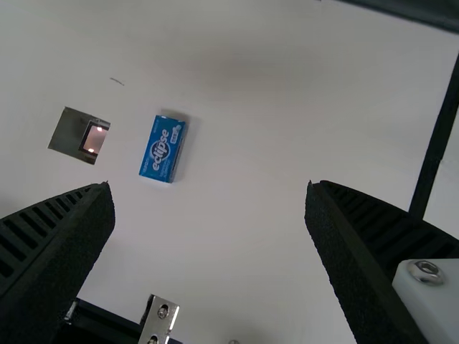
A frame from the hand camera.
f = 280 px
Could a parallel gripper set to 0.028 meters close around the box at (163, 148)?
No
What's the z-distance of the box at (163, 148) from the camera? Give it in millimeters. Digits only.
334
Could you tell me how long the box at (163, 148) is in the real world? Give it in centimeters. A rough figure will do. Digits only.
8
